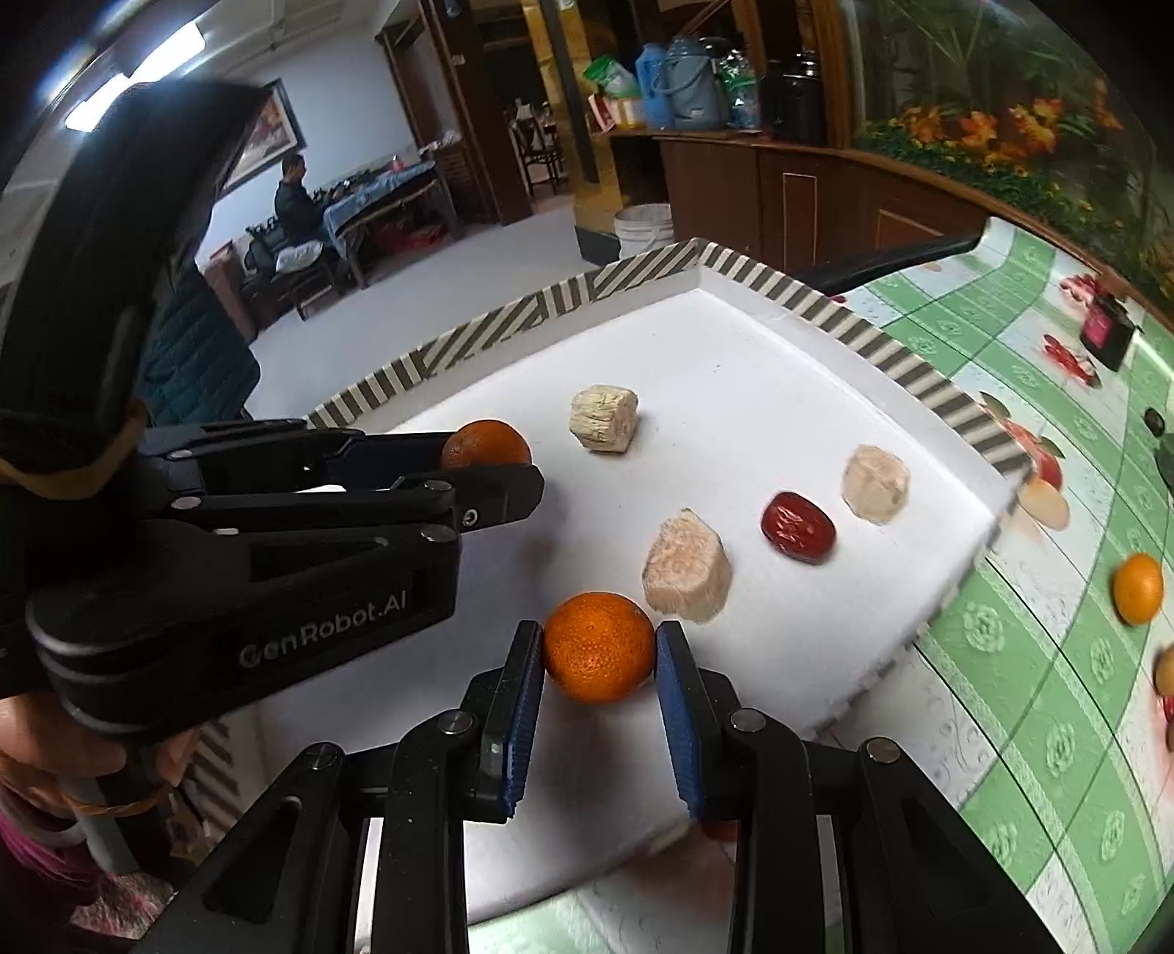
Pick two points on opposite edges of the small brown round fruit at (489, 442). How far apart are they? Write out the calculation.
Actual size ≈ 2.8 cm
Edge pixels: (444, 446), (524, 440)
Size in pixels = √((524 - 444)² + (446 - 440)²) = 80 px
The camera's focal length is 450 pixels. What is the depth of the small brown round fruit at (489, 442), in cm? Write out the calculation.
Depth = focal length · actual size / size in pixels = 450 · 2.8 / 80 = 15.8 cm
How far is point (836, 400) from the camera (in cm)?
19.1
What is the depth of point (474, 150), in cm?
247.4
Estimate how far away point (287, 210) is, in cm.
233.7
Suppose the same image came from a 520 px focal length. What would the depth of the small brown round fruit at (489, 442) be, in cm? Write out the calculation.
Depth = focal length · actual size / size in pixels = 520 · 2.8 / 80 = 18.2 cm
